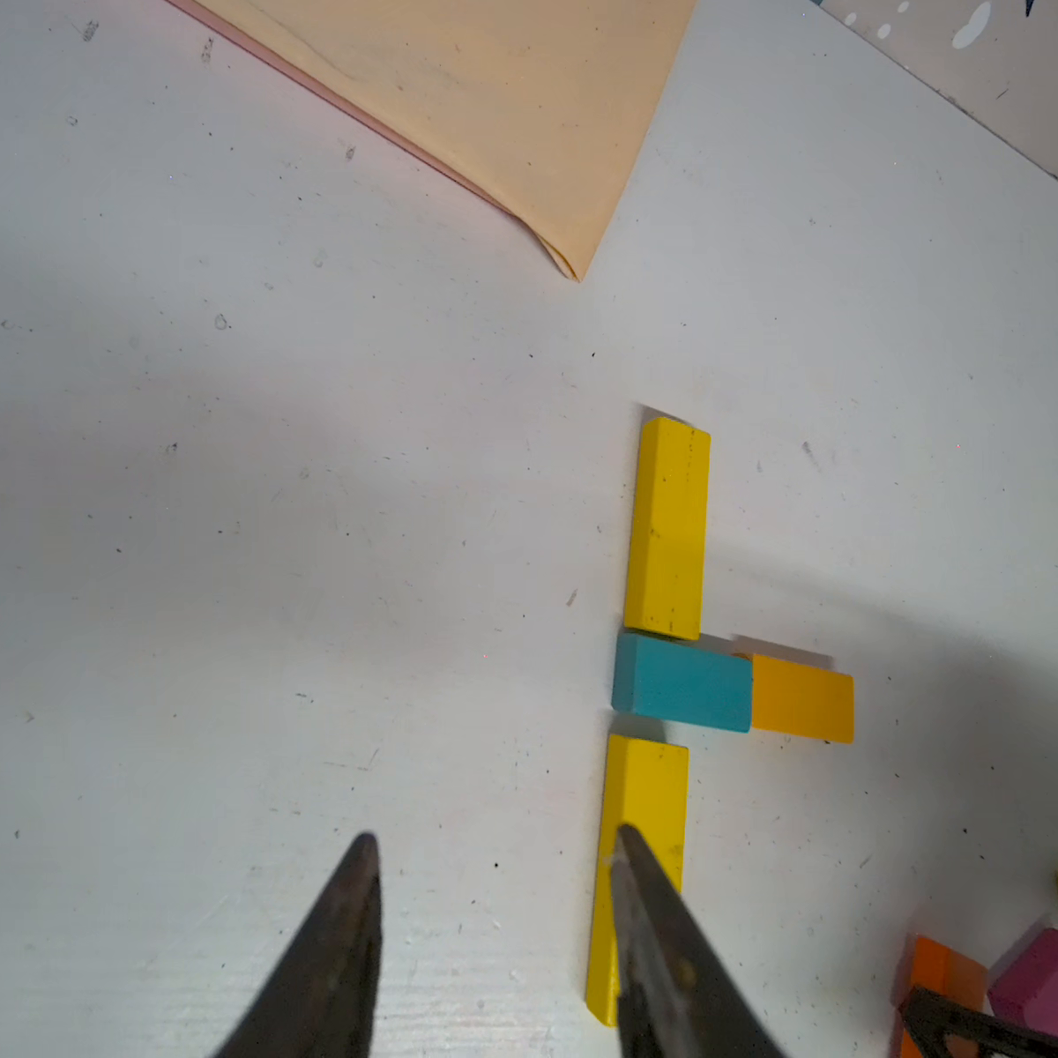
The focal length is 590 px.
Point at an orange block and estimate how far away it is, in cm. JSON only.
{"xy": [944, 972], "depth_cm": 27.9}
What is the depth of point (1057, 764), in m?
0.343
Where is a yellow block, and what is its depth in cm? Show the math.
Position in the image: (667, 534)
Edge pixels: (661, 634), (677, 422)
Size in the image = √((677 - 661)² + (634 - 422)²) = 213 px
Physical size ≈ 9.0 cm
Depth = focal length × physical size / size in the image = 590 × 9.0 / 213 = 24.9 cm
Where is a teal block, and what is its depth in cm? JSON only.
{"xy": [685, 685], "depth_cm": 24.4}
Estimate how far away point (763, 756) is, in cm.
26.9
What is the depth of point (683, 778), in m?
0.235
